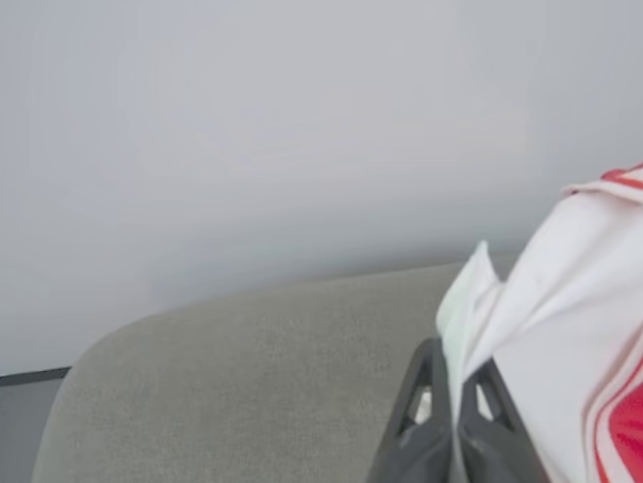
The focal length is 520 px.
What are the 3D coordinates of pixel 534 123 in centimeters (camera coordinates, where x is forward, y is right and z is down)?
(43.6, 18.4, -10.6)

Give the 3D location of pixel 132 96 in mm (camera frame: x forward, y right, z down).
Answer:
(456, -142, -111)

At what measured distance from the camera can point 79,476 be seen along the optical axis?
0.389 metres

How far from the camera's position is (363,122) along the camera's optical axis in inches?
17.86

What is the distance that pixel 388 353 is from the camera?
383mm

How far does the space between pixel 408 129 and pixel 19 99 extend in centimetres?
30.2

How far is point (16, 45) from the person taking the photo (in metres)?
0.427

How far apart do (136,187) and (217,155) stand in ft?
0.317

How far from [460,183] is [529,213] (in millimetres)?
95

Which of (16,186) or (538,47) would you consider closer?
(538,47)

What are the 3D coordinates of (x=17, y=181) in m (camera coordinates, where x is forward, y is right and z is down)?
(0.557, -0.273, -0.054)

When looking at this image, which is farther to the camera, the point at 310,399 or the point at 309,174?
the point at 309,174

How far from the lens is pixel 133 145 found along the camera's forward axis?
50.3 centimetres

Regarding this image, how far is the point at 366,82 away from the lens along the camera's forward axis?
0.420 m

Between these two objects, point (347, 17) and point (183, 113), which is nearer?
point (347, 17)

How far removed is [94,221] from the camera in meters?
0.596

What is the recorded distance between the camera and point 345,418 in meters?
0.364

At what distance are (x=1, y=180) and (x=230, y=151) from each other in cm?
21.9

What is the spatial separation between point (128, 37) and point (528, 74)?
0.958 ft

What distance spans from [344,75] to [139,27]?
0.140 m

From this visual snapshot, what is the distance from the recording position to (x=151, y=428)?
396 millimetres
